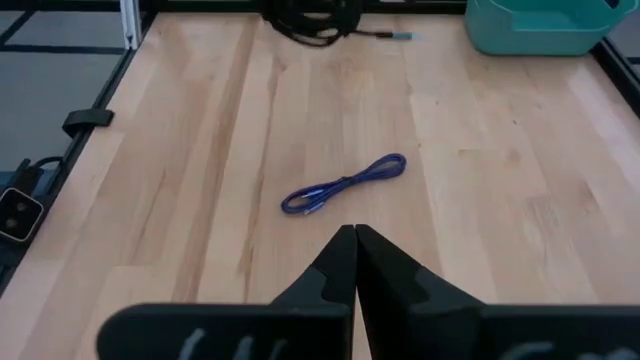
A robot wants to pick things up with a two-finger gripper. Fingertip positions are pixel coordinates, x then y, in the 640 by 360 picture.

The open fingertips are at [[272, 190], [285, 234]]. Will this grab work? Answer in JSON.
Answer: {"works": false, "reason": "slips"}

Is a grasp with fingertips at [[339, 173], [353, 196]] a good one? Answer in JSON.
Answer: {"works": true}

